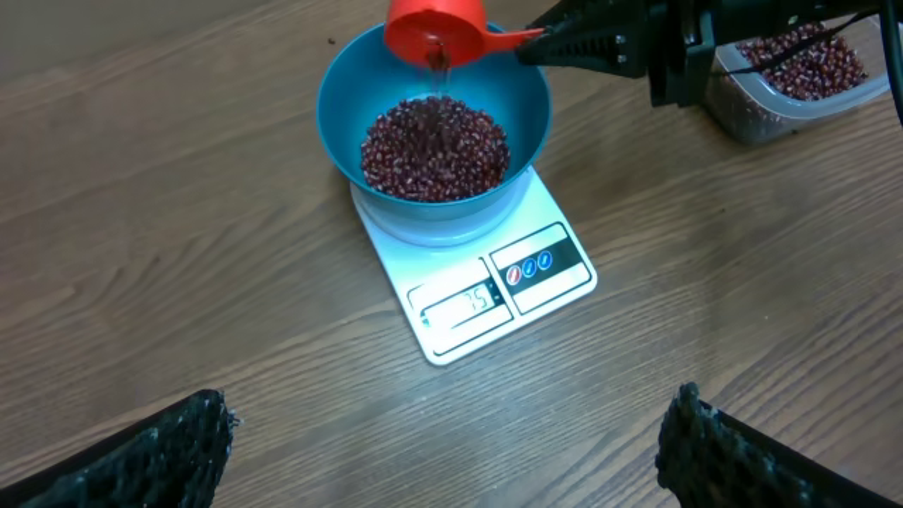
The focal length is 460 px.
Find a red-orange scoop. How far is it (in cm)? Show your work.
Location: (436, 28)
Edge pixels: (385, 36), (535, 36)
Span in the image = 535 − 385 = 150 px
Actual span ≈ 9.1 cm
Distance from the camera = focal length × actual span ÷ span in the image = 460 × 9.1 ÷ 150 = 27.9 cm
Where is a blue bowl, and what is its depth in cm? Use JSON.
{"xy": [432, 127], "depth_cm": 38.2}
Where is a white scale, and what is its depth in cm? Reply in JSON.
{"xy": [486, 275], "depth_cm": 36.4}
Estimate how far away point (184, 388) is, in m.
0.350
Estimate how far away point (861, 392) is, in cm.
35.3
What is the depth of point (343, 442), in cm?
33.8
